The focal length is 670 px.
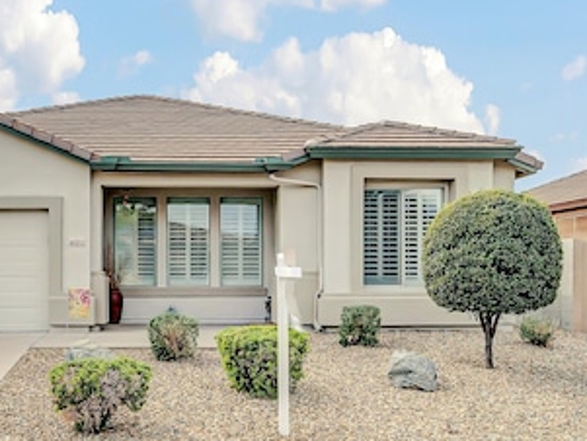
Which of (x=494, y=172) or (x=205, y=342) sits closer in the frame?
(x=205, y=342)

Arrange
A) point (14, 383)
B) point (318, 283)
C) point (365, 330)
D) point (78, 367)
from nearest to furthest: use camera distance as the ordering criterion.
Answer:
1. point (78, 367)
2. point (14, 383)
3. point (365, 330)
4. point (318, 283)

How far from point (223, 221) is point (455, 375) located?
6.66 metres

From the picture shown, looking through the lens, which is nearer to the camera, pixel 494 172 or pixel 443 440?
pixel 443 440

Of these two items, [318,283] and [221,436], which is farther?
[318,283]

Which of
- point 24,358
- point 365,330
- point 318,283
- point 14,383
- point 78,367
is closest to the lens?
point 78,367

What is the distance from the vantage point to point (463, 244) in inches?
366

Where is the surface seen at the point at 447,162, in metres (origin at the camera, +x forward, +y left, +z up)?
(13.69, -2.95, 1.11)

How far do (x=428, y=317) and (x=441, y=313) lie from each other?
29 centimetres

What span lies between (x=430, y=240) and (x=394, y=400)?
2.70 meters

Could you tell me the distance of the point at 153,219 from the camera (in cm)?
1423

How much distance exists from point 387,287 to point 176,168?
477cm

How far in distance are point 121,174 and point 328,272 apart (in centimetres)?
452

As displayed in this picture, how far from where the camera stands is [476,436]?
671 centimetres

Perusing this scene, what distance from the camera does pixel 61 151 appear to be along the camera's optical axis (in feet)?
40.3

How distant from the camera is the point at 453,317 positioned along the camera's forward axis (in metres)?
13.6

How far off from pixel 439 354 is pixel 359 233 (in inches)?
126

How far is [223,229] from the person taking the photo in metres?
14.5

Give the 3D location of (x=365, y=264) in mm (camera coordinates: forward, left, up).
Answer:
(13516, -1380, -878)

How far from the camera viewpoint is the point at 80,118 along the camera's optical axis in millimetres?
16829

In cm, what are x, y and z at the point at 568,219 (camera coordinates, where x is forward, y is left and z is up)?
(2265, -859, -1)

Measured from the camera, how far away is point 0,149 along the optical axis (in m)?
12.2

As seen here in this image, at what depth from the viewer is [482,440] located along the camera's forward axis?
661cm
